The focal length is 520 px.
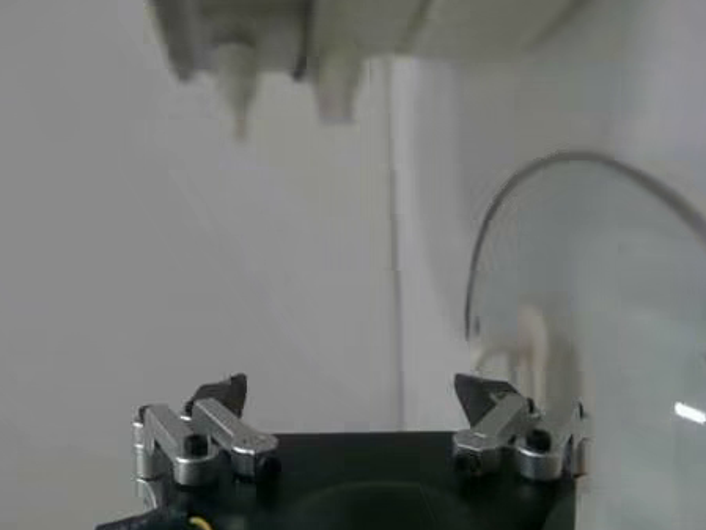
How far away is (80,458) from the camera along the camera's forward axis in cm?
63.6

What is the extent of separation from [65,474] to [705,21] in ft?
2.474

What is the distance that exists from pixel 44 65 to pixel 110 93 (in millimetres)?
77

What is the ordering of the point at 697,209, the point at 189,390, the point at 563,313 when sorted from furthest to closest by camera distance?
the point at 189,390 → the point at 563,313 → the point at 697,209

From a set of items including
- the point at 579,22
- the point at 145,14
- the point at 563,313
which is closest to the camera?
the point at 579,22

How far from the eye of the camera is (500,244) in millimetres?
391

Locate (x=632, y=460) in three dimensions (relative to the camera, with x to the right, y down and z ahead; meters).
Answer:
(0.142, 0.099, 0.270)

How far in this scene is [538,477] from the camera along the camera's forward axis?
15.4 cm

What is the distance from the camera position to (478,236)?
1.395 ft

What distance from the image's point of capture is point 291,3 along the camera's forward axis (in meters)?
0.238

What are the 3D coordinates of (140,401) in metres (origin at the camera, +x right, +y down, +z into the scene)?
(-0.270, 0.173, 0.640)

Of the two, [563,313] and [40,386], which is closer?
[563,313]

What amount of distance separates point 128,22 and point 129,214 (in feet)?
0.719

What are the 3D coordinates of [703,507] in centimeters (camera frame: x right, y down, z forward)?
(15.2, 10.5, 23.1)

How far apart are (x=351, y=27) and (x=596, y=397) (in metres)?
0.238

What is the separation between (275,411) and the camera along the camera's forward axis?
675mm

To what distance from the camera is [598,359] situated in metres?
0.292

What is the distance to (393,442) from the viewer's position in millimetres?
172

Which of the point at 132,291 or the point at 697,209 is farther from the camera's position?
the point at 132,291

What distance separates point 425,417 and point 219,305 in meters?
0.283

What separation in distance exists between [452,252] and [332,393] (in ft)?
0.964

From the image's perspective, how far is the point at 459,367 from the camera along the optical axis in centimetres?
49.0

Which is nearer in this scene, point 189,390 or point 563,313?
point 563,313
